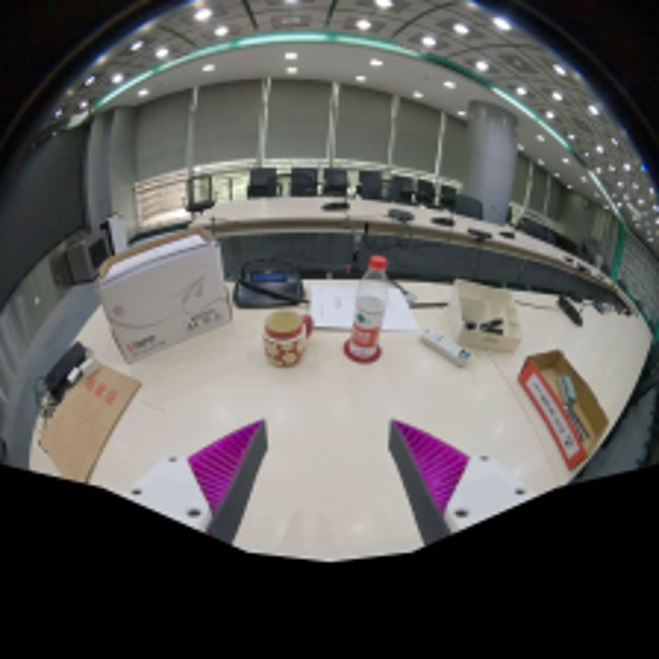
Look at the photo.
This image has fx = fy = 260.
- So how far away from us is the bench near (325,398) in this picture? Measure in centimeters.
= 48.0
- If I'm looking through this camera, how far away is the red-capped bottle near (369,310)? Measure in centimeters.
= 49.5
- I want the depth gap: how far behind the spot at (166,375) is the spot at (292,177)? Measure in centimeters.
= 352.3
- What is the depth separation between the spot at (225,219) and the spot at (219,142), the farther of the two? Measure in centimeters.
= 191.3
